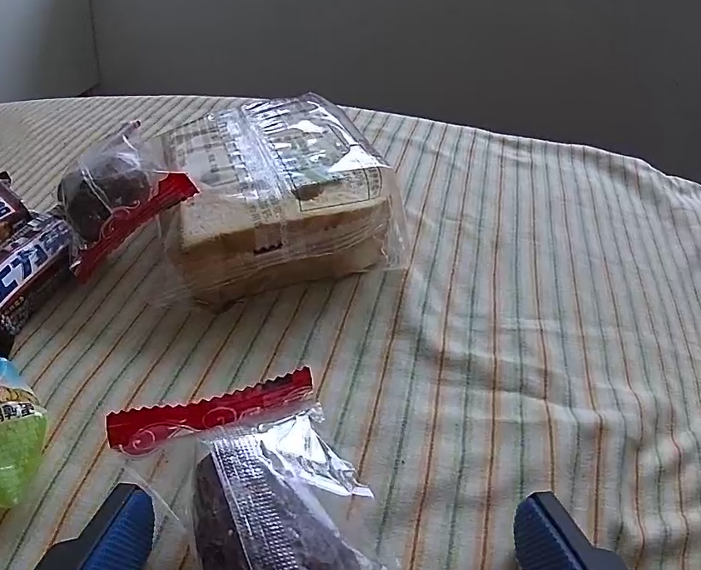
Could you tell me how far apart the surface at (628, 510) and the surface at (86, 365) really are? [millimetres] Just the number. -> 178
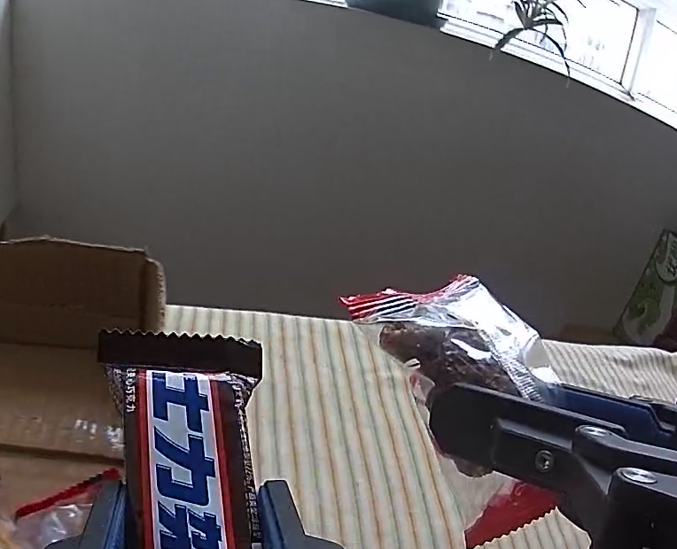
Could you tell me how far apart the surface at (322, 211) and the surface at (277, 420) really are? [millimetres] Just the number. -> 527
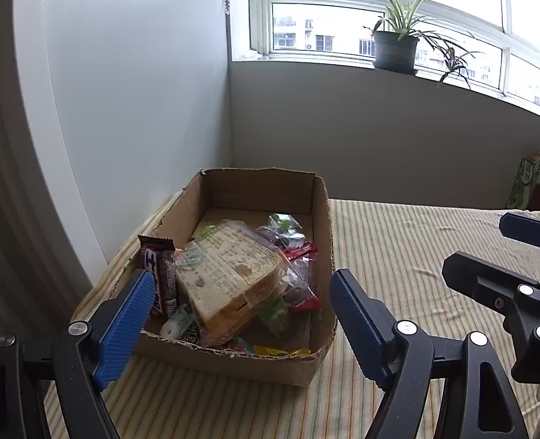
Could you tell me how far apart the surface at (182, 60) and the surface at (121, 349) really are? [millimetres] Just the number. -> 472
